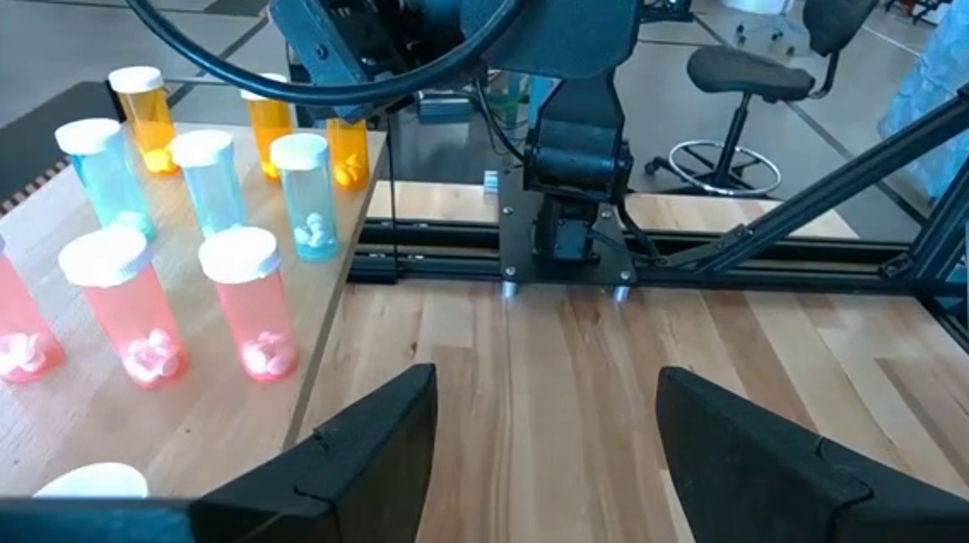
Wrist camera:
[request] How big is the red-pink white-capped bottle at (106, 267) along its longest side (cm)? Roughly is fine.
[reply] 7 cm
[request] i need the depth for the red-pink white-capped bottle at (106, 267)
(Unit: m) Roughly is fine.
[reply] 0.19 m
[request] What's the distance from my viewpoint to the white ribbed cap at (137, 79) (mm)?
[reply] 333 mm
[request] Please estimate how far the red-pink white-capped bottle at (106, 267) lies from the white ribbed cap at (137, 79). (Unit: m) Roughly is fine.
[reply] 0.20 m
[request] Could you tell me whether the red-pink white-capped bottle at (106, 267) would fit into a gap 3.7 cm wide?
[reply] yes
